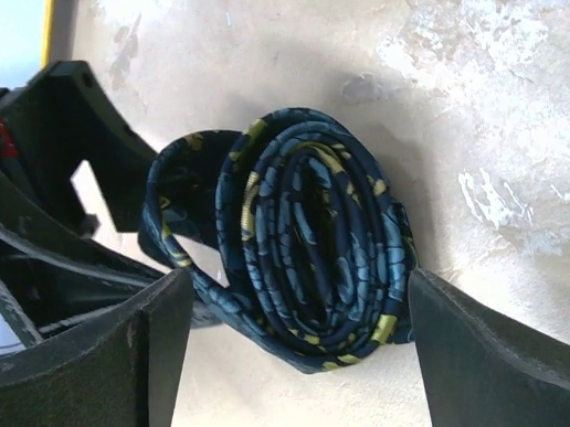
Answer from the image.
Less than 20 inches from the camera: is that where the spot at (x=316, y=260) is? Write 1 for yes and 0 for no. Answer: 1
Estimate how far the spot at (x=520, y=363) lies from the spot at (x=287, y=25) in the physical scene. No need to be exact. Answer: It's about 9 inches.
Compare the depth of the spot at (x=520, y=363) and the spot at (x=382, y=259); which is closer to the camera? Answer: Looks like the spot at (x=520, y=363).
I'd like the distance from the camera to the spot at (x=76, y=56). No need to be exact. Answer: Close to 19 inches.
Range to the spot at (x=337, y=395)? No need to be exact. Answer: It's roughly 9 inches from the lens.
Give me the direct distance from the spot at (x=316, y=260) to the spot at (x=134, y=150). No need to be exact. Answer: The distance is about 5 inches.
